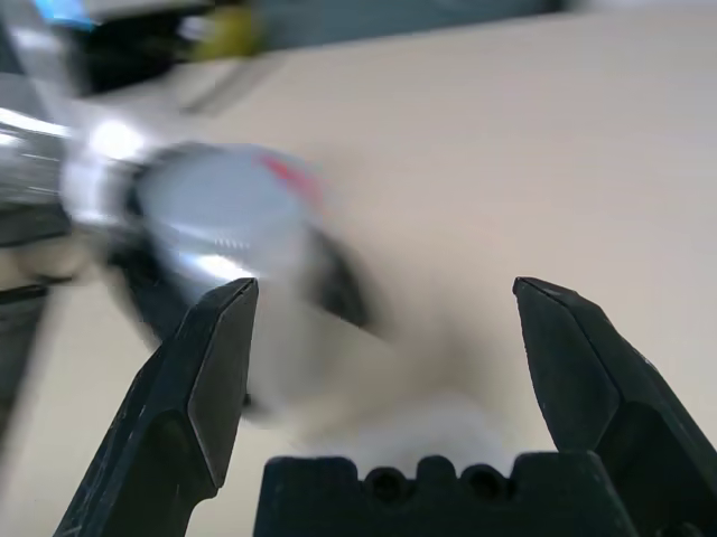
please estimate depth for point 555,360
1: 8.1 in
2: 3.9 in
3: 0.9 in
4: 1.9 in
2
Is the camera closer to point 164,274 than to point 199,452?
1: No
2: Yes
1
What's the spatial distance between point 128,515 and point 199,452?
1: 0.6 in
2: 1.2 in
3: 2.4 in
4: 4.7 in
1
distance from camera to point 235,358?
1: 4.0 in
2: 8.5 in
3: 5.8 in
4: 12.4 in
1
